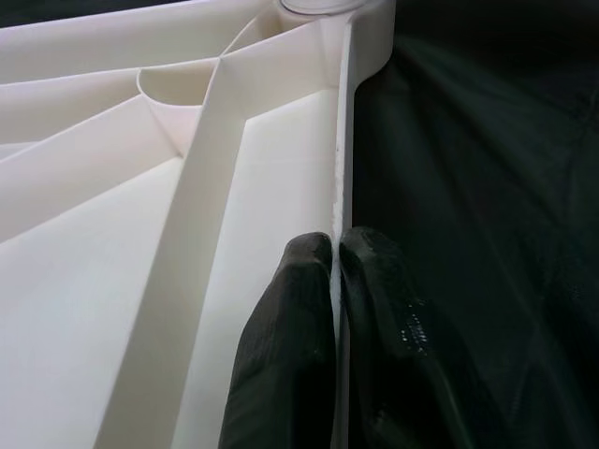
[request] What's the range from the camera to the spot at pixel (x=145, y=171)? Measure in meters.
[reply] About 0.218 m
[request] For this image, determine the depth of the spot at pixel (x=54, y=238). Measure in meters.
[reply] About 0.209 m
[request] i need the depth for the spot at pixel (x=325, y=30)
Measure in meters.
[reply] About 0.193 m
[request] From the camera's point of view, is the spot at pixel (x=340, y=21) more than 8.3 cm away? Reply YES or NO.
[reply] YES
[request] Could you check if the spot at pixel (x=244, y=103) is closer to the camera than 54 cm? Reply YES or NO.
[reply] YES
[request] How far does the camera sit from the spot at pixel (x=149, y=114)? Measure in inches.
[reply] About 7.9 in
